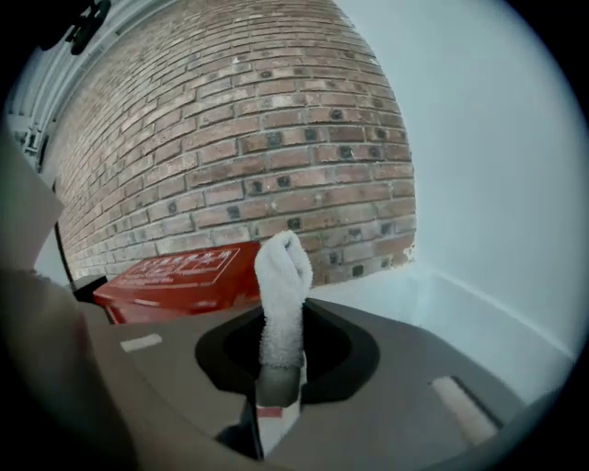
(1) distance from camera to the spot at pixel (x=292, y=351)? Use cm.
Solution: 7.9 centimeters
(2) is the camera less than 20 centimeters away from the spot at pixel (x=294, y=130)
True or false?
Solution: false
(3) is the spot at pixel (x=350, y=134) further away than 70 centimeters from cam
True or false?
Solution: false
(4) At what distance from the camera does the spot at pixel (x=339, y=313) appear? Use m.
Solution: 0.076 meters
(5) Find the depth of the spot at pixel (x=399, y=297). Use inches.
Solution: 16.1 inches
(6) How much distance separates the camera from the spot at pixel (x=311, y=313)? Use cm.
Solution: 8.5 centimeters
